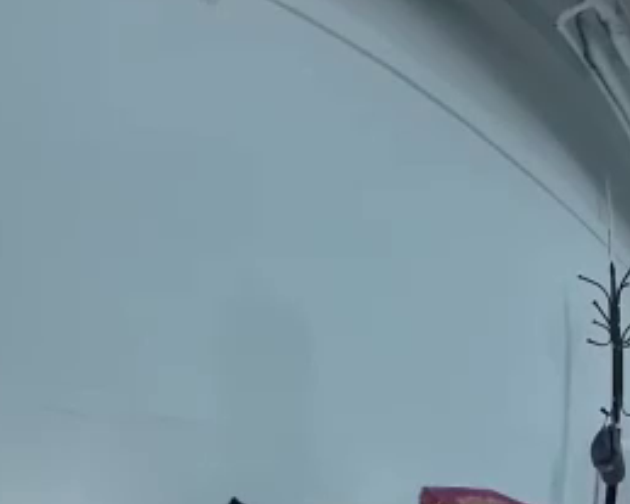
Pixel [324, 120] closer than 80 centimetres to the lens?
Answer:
no
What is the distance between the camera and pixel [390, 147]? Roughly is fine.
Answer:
110 centimetres
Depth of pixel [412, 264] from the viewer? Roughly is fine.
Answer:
102 centimetres
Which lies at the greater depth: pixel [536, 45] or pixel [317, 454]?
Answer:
pixel [536, 45]
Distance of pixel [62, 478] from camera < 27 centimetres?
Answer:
no
